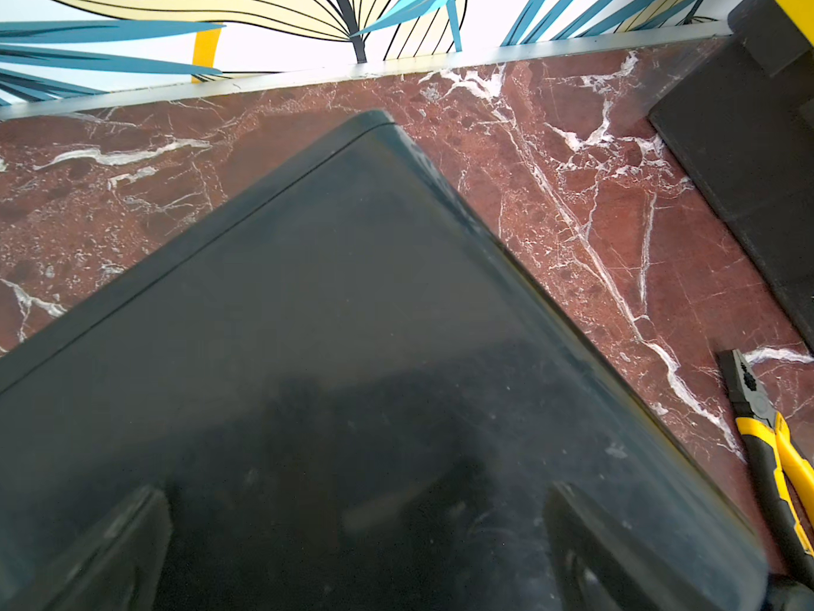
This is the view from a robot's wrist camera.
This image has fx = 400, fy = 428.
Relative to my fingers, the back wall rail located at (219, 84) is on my left.
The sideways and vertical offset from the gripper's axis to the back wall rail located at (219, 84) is 4.8 in left and 2.8 in up.
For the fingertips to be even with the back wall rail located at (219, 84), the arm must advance 13.1 in.
